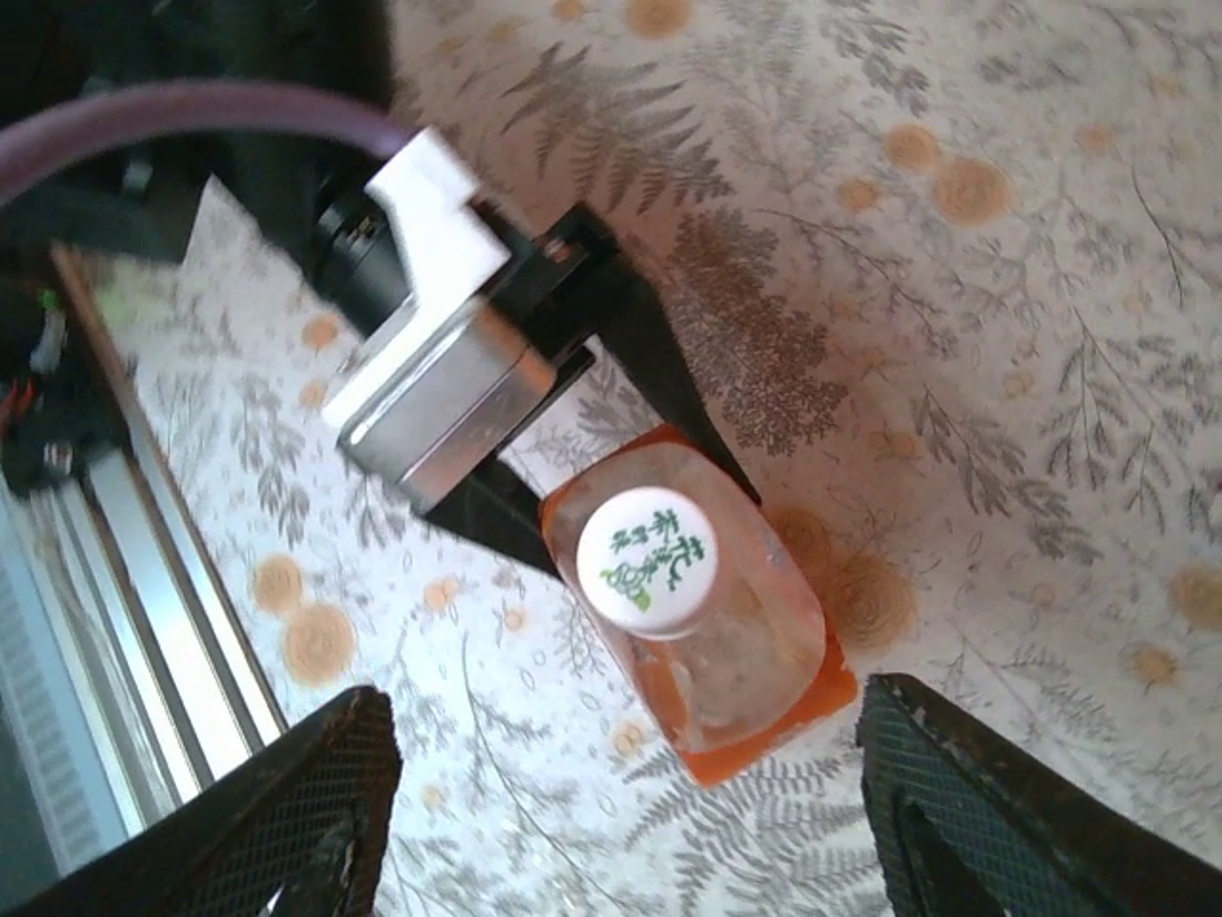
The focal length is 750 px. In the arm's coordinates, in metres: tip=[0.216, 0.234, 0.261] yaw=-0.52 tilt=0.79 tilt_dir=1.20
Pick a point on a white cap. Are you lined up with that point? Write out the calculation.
White cap: at (648, 554)
Going straight down, the gripper lands at: (708, 707)
Gap right in the image ≈ -0.002 m
Gap up in the image ≈ 0.029 m
Image right, in the arm's axes = (cos(yaw), sin(yaw)) = (cos(-0.52), sin(-0.52)) = (0.868, -0.497)
Image up, in the arm's axes = (-sin(yaw), cos(yaw)) = (0.497, 0.868)
Move = gap right · image right + gap up · image up = -0.002 · (0.868, -0.497) + 0.029 · (0.497, 0.868) = (0.013, 0.026) m
Goal = tip + move = (0.216, 0.234) + (0.013, 0.026) = (0.229, 0.260) m
Distance to move = √(0.013² + 0.026²) = 0.029 m
Lined up (within 0.02 m)? 0.029 ≥ 0.02, so no
